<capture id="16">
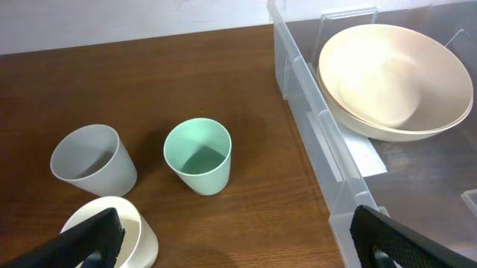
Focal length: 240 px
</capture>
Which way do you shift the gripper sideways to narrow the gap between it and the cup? left
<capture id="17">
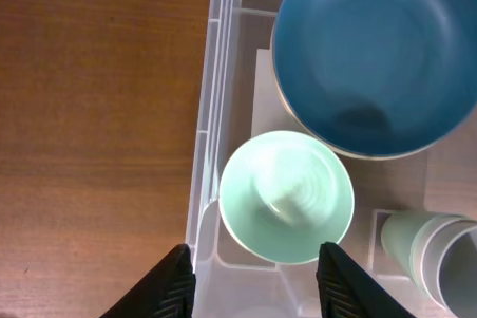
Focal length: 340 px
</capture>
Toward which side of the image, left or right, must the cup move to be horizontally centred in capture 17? left
